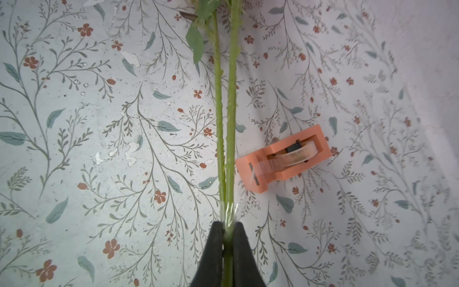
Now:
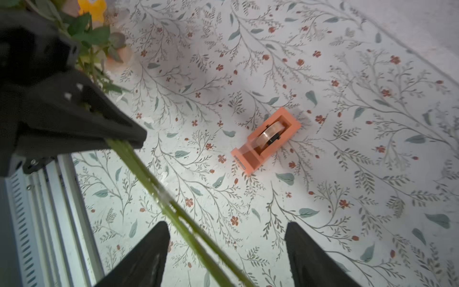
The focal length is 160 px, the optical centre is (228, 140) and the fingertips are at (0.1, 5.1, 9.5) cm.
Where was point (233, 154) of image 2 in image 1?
[249, 160]
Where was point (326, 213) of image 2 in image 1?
[313, 254]
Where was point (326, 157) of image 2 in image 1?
[329, 194]
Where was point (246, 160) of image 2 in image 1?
[262, 173]
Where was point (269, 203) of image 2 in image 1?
[259, 227]
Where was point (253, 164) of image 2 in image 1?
[266, 179]
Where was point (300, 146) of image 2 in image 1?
[309, 172]
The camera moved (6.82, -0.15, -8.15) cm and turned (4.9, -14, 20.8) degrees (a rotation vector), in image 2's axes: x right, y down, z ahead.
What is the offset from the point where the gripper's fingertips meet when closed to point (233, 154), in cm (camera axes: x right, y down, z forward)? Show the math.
Same point in image 1: (249, 160)
Lens distortion: small
Without the rotation = (249, 160) rotated by (-4.9, 14, -20.8) degrees = (300, 159)
Parallax in x = 300 - 233 = 67 px
Pixels from centre = 300 - 228 = 72 px
Depth = (focal length * move right - pixels from centre * move ahead) / parallax = (160 * 6.82 - 72 * (-8.15)) / 67 = (1091.2 - (-586.8)) / 67 = 1678 / 67 = 25.0 cm
Right of the camera ~ 0.9 cm
Down from the camera ~ 2.0 cm
Offset = (right, down, depth) - fingertips = (0.9, 2.0, 25.0) - (0.1, 5.1, 9.5) = (0.8, -3.1, 15.5) cm
Would the fingertips close on that exact spot? no
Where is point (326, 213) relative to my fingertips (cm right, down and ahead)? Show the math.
Same point in image 1: (313, 254)
Lens distortion: small
Without the rotation = (313, 254) rotated by (-4.9, 14, -20.8) degrees = (434, 248)
Parallax in x = 434 - 326 = 108 px
Pixels from centre = 434 - 228 = 206 px
Depth = (focal length * move right - pixels from centre * move ahead) / parallax = (160 * 6.82 - 206 * (-8.15)) / 108 = (1091.2 - (-1678.9)) / 108 = 2770.1 / 108 = 25.6 cm
Right of the camera ~ 15.8 cm
Down from the camera ~ 10.9 cm
Offset = (right, down, depth) - fingertips = (15.8, 10.9, 25.6) - (0.1, 5.1, 9.5) = (15.7, 5.8, 16.1) cm
Would the fingertips close on that exact spot? no
